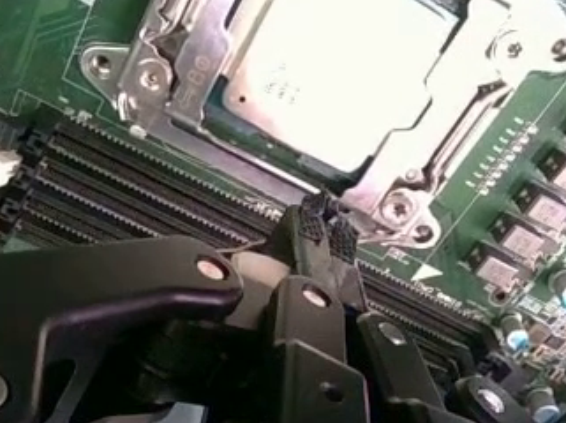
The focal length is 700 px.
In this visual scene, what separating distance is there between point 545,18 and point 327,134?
56mm

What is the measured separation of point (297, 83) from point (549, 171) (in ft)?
0.225

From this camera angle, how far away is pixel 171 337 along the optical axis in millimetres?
104

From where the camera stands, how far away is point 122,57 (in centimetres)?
16.9

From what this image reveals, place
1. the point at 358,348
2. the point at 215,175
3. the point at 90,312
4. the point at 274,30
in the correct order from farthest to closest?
the point at 215,175 > the point at 274,30 > the point at 358,348 > the point at 90,312

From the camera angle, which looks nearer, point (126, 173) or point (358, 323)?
point (358, 323)

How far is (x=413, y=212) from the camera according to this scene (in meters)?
0.183

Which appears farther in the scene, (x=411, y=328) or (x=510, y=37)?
(x=411, y=328)

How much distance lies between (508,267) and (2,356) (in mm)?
147

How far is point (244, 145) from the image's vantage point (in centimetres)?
18.0

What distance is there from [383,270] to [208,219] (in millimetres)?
51

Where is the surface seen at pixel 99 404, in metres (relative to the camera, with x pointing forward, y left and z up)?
(0.100, 0.027, -0.029)

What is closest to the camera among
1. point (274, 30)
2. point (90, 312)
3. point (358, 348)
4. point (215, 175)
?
point (90, 312)

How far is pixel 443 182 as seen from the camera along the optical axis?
181mm

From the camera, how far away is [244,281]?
0.402 feet

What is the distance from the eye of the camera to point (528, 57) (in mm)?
166

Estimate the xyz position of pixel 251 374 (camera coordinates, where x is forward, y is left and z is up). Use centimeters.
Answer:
(10.5, 0.5, -2.5)

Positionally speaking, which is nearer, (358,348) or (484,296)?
(358,348)

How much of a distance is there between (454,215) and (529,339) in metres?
0.049

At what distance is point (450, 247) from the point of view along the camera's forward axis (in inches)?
7.67

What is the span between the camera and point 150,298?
0.098 metres

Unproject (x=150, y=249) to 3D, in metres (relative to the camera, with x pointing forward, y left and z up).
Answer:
(0.109, 0.021, -0.006)

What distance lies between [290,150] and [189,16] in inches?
1.62
